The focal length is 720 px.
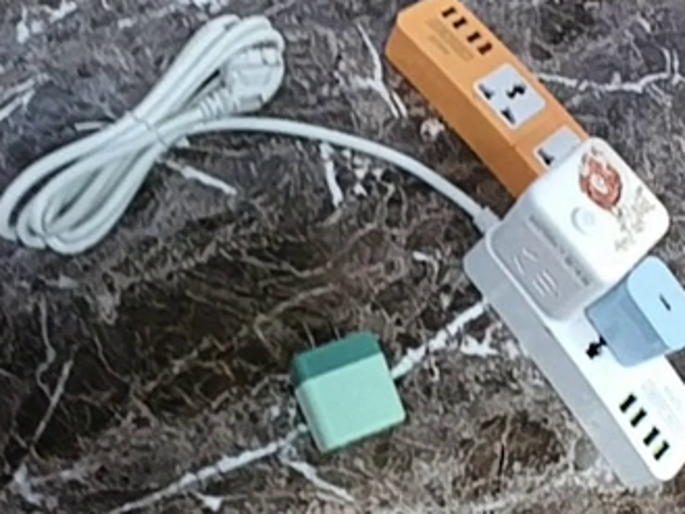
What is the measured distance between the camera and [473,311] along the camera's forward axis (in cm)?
37.3

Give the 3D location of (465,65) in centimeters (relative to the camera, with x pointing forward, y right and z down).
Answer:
(39.7, 7.2, -10.8)

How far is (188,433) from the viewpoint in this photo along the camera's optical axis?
31.8 centimetres

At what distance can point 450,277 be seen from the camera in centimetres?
37.7

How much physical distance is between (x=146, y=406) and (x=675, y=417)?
267 millimetres

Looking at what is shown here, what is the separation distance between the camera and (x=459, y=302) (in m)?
0.373

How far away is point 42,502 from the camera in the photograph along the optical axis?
0.953ft

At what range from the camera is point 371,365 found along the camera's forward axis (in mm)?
321

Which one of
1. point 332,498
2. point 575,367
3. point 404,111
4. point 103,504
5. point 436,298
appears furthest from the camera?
point 404,111

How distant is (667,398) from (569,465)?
0.062 m

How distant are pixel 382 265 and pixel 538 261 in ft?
0.281

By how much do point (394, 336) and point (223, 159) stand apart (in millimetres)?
130

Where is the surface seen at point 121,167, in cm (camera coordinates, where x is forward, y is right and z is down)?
(33.7, -10.8, -4.5)

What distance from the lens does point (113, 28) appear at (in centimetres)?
39.8

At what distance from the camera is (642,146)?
17.53 inches

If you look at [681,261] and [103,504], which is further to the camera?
[681,261]

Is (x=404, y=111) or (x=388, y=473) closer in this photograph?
(x=388, y=473)

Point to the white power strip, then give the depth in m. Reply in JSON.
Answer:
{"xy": [627, 415], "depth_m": 0.335}
